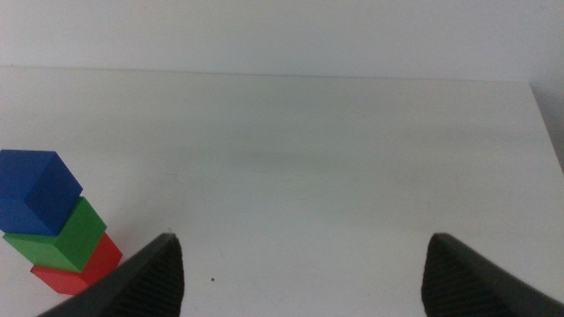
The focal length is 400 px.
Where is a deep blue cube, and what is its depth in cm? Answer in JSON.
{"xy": [40, 186], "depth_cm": 29.5}
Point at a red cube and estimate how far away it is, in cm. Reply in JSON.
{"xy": [67, 283], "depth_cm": 36.8}
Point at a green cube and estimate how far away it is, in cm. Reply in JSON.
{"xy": [62, 252], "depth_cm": 32.2}
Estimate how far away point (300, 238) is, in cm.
43.6
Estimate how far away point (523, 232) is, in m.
0.422
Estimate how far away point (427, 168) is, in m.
0.491
